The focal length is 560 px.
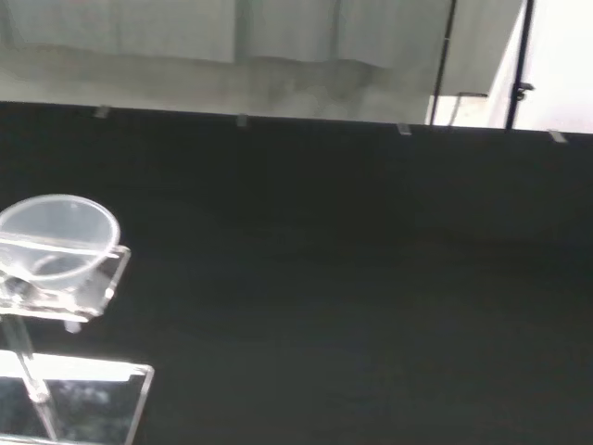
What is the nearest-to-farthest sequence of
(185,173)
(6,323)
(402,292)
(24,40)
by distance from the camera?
(6,323), (402,292), (185,173), (24,40)

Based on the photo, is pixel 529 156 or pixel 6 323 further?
pixel 529 156

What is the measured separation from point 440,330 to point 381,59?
2.611 feet

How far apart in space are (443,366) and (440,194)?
0.339m

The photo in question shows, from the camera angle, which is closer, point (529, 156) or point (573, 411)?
point (573, 411)

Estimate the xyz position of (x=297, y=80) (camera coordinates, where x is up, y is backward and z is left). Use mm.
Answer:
(333, -1313, 3)

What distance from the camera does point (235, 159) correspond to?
36.42 inches

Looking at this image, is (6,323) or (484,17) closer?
(6,323)

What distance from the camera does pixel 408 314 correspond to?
68.1cm

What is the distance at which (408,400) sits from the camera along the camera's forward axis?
0.587 meters

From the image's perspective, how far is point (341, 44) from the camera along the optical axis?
126.2 cm

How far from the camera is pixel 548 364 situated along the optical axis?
638mm

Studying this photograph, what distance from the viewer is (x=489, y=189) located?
0.909 metres

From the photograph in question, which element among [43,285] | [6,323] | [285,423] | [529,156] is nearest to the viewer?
[43,285]

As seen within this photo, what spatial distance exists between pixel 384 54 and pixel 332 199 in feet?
1.851

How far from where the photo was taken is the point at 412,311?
0.687m

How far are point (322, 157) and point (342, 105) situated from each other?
439 millimetres

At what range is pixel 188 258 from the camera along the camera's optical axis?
2.408ft

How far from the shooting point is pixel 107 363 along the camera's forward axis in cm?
59.4

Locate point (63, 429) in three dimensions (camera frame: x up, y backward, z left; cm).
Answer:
(-19.3, -53.4, 22.0)

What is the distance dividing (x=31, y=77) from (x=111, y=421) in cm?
102.0

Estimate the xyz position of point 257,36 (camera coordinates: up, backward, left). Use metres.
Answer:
(0.411, -1.250, 0.092)

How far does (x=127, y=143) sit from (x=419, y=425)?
643mm
